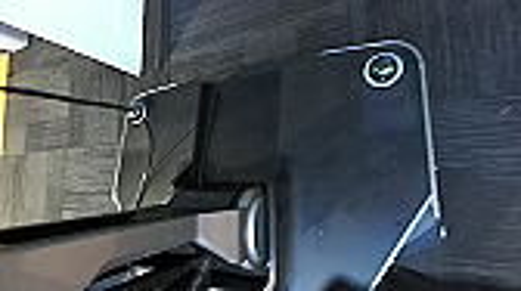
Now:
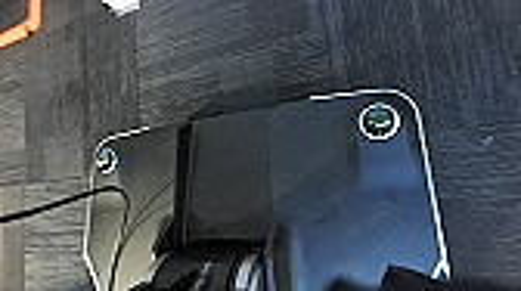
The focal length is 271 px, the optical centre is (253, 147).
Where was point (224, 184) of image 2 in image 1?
[239, 134]
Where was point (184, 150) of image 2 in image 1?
[205, 103]
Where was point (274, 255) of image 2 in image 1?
[277, 191]
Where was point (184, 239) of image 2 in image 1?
[200, 183]
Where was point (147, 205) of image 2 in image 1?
[169, 152]
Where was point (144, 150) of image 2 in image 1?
[170, 103]
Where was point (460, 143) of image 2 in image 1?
[476, 113]
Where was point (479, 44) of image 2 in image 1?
[503, 14]
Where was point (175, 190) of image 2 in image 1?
[195, 138]
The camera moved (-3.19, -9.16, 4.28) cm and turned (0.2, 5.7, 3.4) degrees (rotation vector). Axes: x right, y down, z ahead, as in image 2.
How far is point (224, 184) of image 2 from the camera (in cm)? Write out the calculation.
In image 1: (239, 134)
Lens distortion: small
Corrected for the turn = (239, 134) rotated by (-0.2, -5.7, -3.4) degrees = (211, 136)
Disparity in y = 136 - 184 = -48 px
Pixels from centre = 136 - 147 = -11 px
Depth = (focal length * move down - pixels from centre * move ahead) / disparity = (271 * (-9.16) - (-11) * 4.28) / (-48) = (-2482.36 - (-47.08)) / (-48) = -2435.28 / (-48) = 50.7 cm
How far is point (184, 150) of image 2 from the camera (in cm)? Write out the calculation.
In image 1: (205, 103)
Lens distortion: small
Corrected for the turn = (205, 103) rotated by (-0.2, -5.7, -3.4) degrees = (174, 107)
Disparity in y = 107 - 150 = -43 px
Pixels from centre = 107 - 147 = -40 px
Depth = (focal length * move down - pixels from centre * move ahead) / disparity = (271 * (-9.16) - (-40) * 4.28) / (-43) = (-2482.36 - (-171.2)) / (-43) = -2311.16 / (-43) = 53.7 cm
